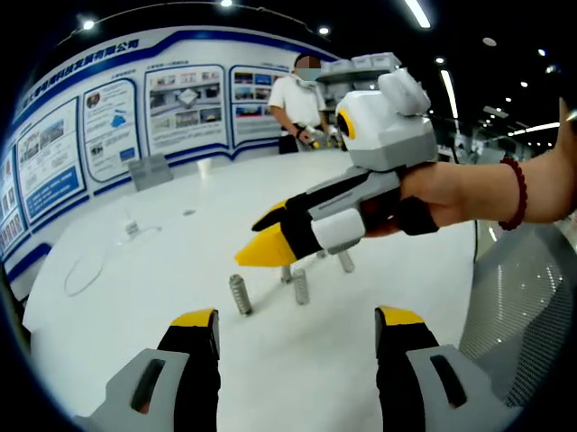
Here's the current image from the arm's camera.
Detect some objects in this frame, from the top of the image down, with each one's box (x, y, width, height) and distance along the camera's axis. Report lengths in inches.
1. white poster board: [144, 65, 83, 91]; 61.2 in
2. white poster board: [230, 66, 58, 82]; 77.4 in
3. metal spring: [338, 251, 17, 22]; 10.9 in
4. metal spring: [280, 266, 12, 18]; 9.3 in
5. metal spring: [293, 269, 16, 36]; 9.6 in
6. metal spring: [229, 274, 23, 42]; 6.9 in

